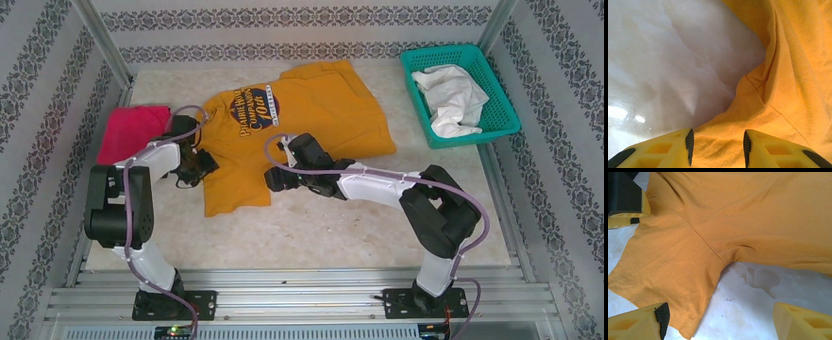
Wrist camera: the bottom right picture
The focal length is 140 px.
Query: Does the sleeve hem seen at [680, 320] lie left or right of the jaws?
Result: left
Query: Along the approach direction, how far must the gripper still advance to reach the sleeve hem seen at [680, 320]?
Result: about 55 millimeters
